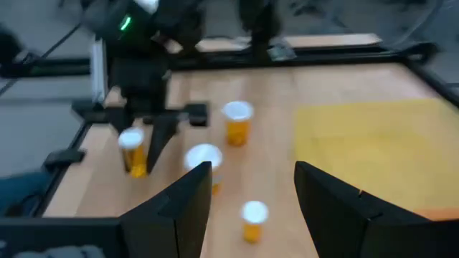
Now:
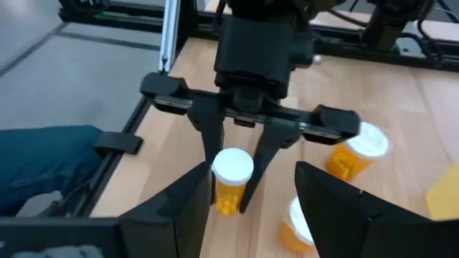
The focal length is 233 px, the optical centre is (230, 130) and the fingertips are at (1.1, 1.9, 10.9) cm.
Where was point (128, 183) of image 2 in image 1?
[75, 183]
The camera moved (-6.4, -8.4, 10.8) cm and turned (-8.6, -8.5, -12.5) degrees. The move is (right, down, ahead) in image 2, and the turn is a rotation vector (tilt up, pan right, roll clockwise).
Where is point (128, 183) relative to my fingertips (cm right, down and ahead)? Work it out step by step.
Match in image 1: (75, 183)
Lens distortion: small
Without the rotation = (75, 183) rotated by (8.6, 8.5, 12.5) degrees = (119, 117)
Shift in y = 117 - 183 = -66 px
Pixels from centre = 117 - 130 = -13 px
Depth = (focal length * move down - pixels from centre * move ahead) / shift = (233 * (-8.4) - (-13) * 10.8) / (-66) = (-1957.2 - (-140.4)) / (-66) = -1816.8 / (-66) = 27.5 cm
Right of the camera = (x - centre x) * depth / focal length = (128 - 230) * 27.5 / 233 = -12.0 cm
Down from the camera = (y - centre y) * depth / focal length = (183 - 130) * 27.5 / 233 = 6.3 cm
Offset = (right, down, depth) - fingertips = (-12.0, 6.3, 27.5) - (1.1, 1.9, 10.9) = (-13.1, 4.4, 16.6) cm
Is that point where the fingertips would close? no
